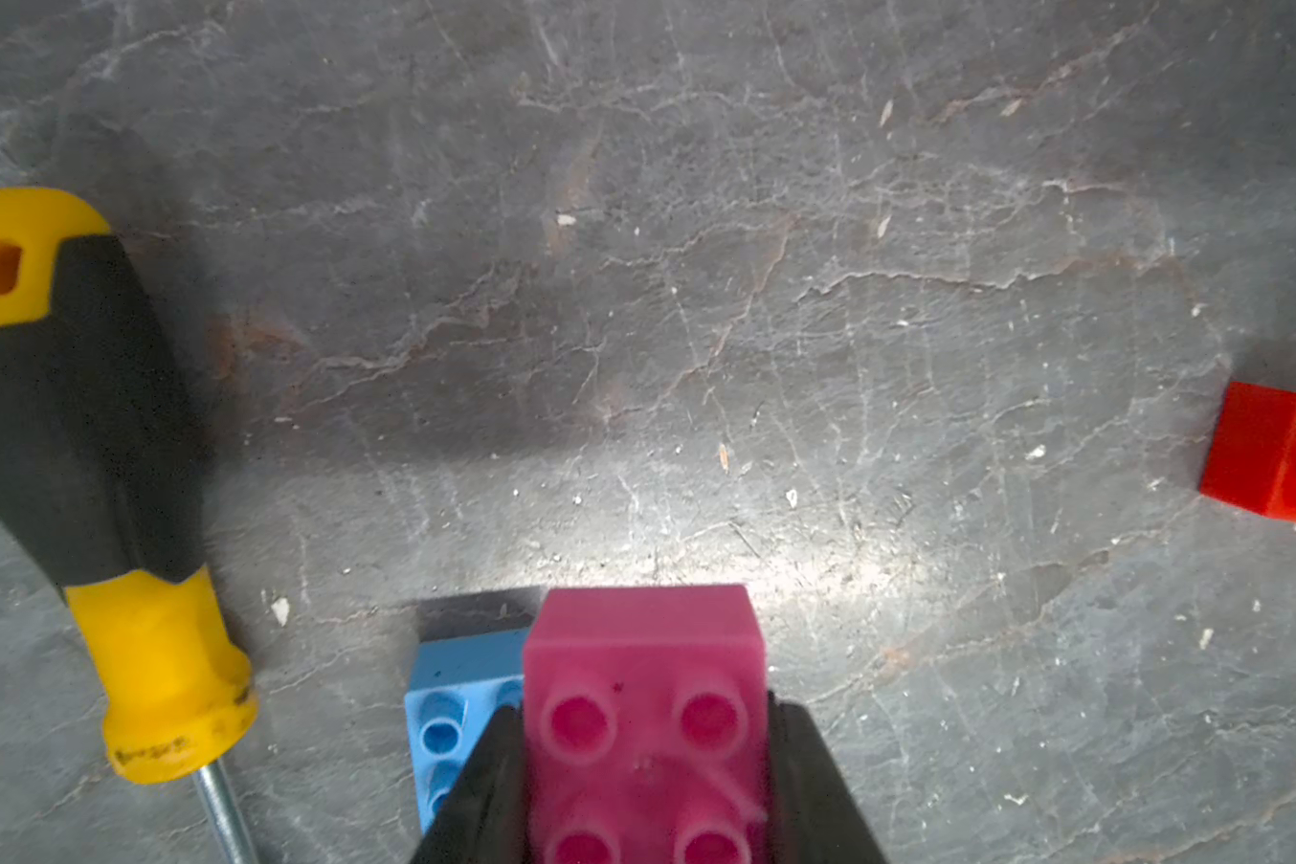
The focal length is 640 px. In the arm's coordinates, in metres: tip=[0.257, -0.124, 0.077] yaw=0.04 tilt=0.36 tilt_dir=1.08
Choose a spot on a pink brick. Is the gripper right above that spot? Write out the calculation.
Pink brick: at (642, 662)
Going straight down, the gripper lands at: (641, 753)
Error right in the image ≈ -0.001 m
Error up in the image ≈ 0.020 m
Image right, in the arm's axes = (cos(yaw), sin(yaw)) = (cos(0.04), sin(0.04)) = (0.999, 0.040)
Image up, in the arm's axes = (-sin(yaw), cos(yaw)) = (-0.040, 0.999)
Move = error right · image right + error up · image up = -0.001 · (0.999, 0.040) + 0.020 · (-0.040, 0.999) = (-0.002, 0.020) m
New position = tip + move = (0.257, -0.124) + (-0.002, 0.020) = (0.255, -0.104) m
Length of the move = √((-0.002)² + 0.020²) = 0.02010 m
Lined up (within 0.02 m)? 0.02010 ≥ 0.02, so no
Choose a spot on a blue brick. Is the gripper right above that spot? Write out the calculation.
Blue brick: at (470, 671)
Going straight down, the gripper lands at: (641, 753)
Error right in the image ≈ -0.029 m
Error up in the image ≈ -0.016 m, after correcting for the viewing angle (in raw pixels, the point is above the landing spot)
Image right, in the arm's axes = (cos(yaw), sin(yaw)) = (cos(0.04), sin(0.04)) = (0.999, 0.040)
Image up, in the arm's axes = (-sin(yaw), cos(yaw)) = (-0.040, 0.999)
Move = error right · image right + error up · image up = -0.029 · (0.999, 0.040) + (-0.016) · (-0.040, 0.999) = (-0.028, -0.017) m
New position = tip + move = (0.257, -0.124) + (-0.028, -0.017) = (0.229, -0.141) m
Length of the move = √((-0.028)² + (-0.017)²) = 0.033 m
Lined up (within 0.02 m)? 0.033 ≥ 0.02, so no
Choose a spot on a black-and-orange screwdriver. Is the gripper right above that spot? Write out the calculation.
Black-and-orange screwdriver: at (74, 423)
Going straight down, the gripper lands at: (641, 753)
Error right in the image ≈ -0.090 m
Error up in the image ≈ 0.044 m
Image right, in the arm's axes = (cos(yaw), sin(yaw)) = (cos(0.04), sin(0.04)) = (0.999, 0.040)
Image up, in the arm's axes = (-sin(yaw), cos(yaw)) = (-0.040, 0.999)
Move = error right · image right + error up · image up = -0.090 · (0.999, 0.040) + 0.044 · (-0.040, 0.999) = (-0.092, 0.040) m
New position = tip + move = (0.257, -0.124) + (-0.092, 0.040) = (0.165, -0.084) m
Length of the move = √((-0.092)² + 0.040²) = 0.100 m
Lined up (within 0.02 m)? 0.100 ≥ 0.02, so no
